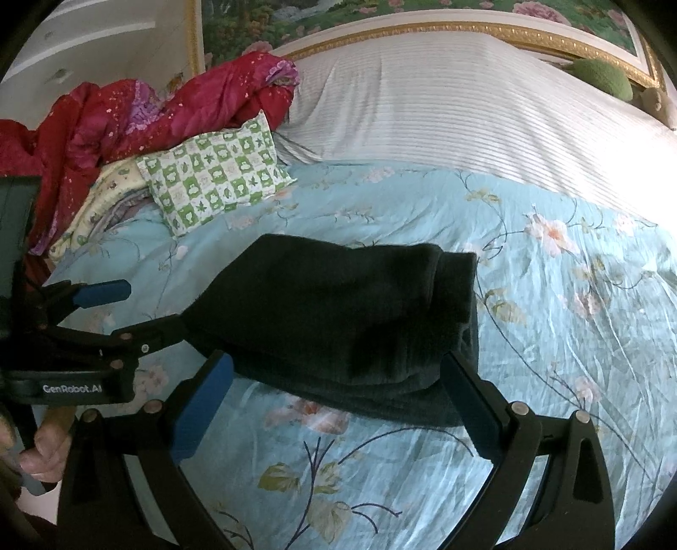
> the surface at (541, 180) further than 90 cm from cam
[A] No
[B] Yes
A
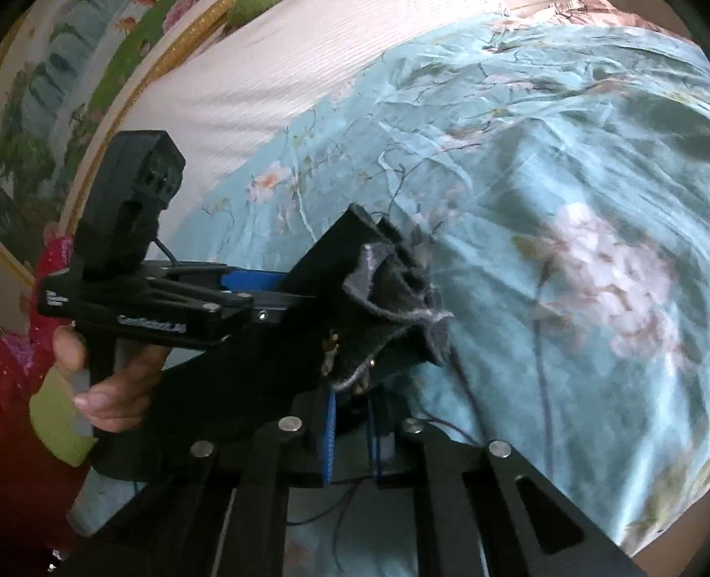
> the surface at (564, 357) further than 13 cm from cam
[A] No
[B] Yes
A
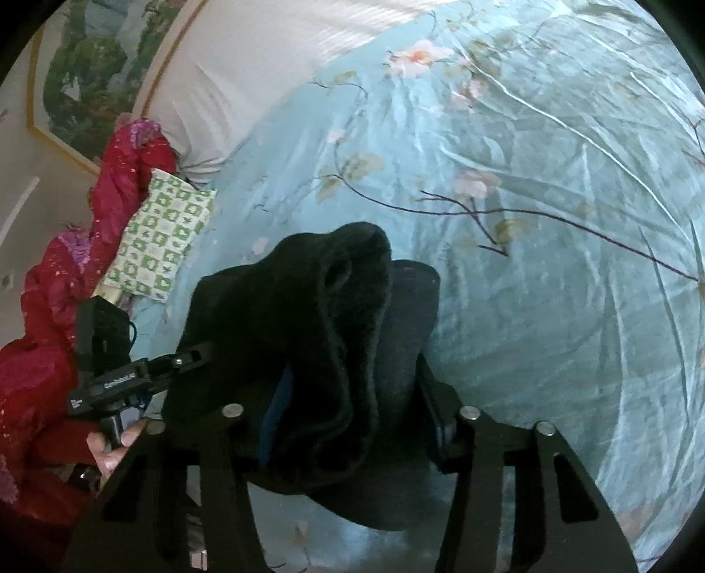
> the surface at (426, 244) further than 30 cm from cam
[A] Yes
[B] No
B
